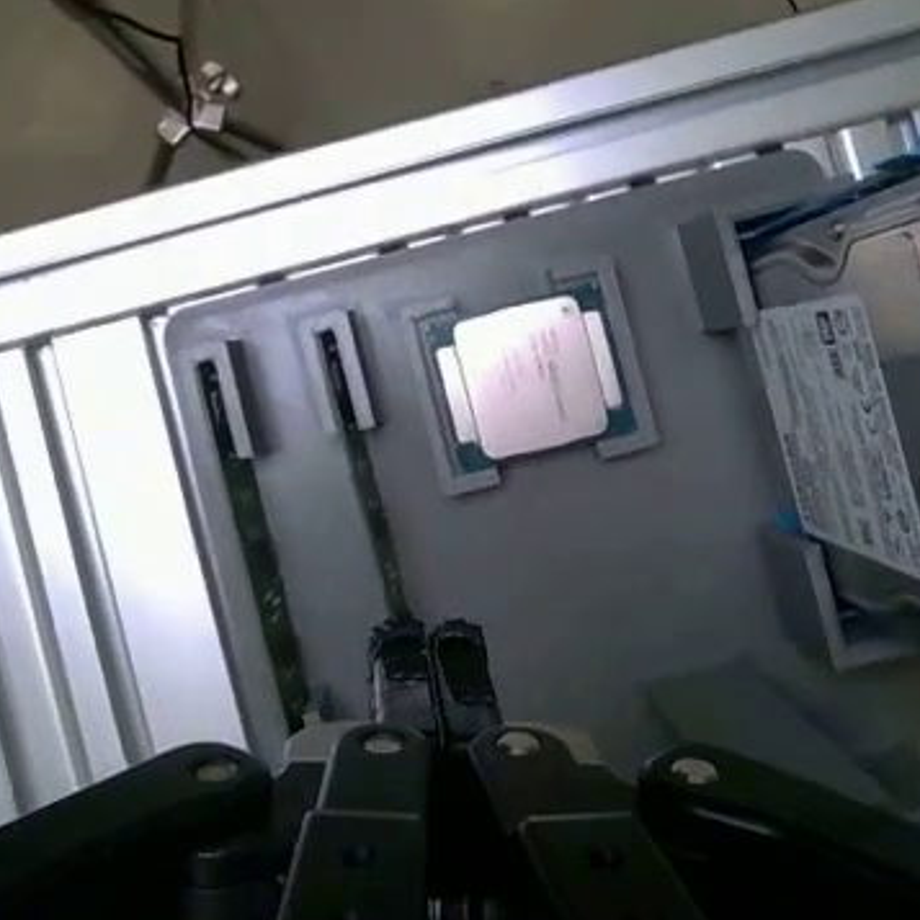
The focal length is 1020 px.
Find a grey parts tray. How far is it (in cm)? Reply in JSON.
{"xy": [604, 565], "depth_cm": 30.3}
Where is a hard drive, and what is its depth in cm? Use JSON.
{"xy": [913, 372], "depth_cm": 19.1}
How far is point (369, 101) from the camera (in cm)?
118.1
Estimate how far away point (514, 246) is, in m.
0.307
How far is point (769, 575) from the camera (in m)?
0.298
